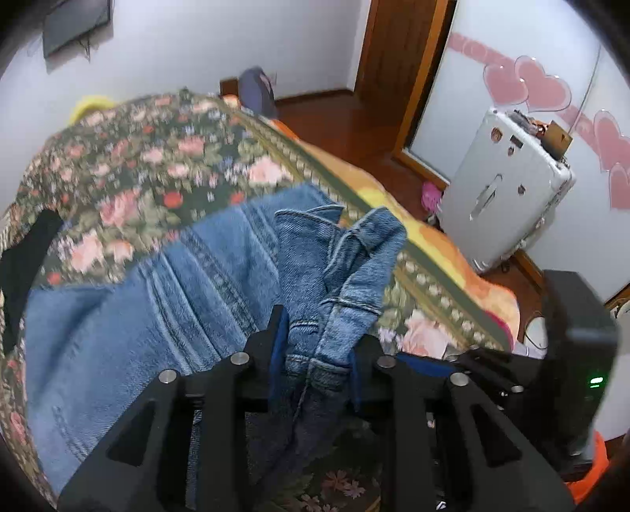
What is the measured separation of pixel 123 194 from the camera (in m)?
0.241

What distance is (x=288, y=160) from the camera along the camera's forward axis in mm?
329

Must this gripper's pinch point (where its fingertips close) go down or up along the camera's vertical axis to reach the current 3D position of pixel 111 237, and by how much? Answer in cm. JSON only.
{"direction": "up", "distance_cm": 5.4}

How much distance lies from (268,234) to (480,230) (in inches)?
34.32

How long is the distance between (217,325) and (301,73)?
203.6 centimetres

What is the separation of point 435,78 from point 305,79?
116.2 cm

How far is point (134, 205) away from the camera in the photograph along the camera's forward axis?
236 mm

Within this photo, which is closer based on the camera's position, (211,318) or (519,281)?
(211,318)

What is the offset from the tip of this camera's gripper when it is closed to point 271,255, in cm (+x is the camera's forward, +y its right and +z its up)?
(5.3, -3.4, 3.4)

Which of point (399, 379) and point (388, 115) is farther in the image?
point (388, 115)

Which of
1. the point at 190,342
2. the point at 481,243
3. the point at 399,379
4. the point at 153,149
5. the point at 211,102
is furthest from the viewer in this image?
the point at 481,243

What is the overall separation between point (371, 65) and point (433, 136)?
1157mm

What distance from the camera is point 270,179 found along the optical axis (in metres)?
0.302

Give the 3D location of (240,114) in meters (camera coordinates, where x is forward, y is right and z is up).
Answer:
(0.395, -0.146, 0.271)

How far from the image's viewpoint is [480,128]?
608 millimetres

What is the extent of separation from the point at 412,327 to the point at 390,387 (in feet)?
0.533

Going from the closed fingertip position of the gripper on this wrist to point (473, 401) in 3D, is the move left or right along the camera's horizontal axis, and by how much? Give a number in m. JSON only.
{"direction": "right", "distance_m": 0.048}

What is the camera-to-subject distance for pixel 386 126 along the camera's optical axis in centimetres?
163.7

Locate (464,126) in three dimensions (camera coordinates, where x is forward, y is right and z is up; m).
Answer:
(0.883, 0.719, 0.618)

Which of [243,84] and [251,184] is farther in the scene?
[243,84]

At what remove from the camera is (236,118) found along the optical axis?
37.7 centimetres

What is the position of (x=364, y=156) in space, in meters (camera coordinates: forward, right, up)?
(1.318, 0.286, 0.571)

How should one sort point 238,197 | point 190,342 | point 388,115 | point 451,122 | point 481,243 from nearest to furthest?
point 190,342 → point 238,197 → point 481,243 → point 451,122 → point 388,115

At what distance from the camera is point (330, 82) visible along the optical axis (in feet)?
5.848

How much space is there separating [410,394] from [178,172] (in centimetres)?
36.8

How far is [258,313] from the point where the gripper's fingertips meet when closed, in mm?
44

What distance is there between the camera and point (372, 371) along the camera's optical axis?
0.076m
